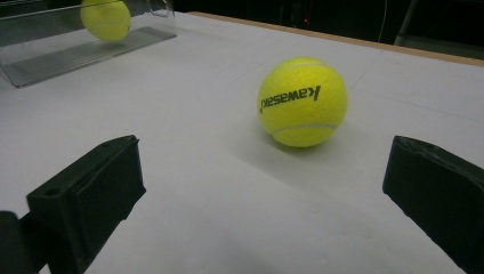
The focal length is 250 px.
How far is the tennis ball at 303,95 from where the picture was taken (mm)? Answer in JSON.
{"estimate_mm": 158}
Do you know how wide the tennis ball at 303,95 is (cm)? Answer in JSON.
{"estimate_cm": 5.9}
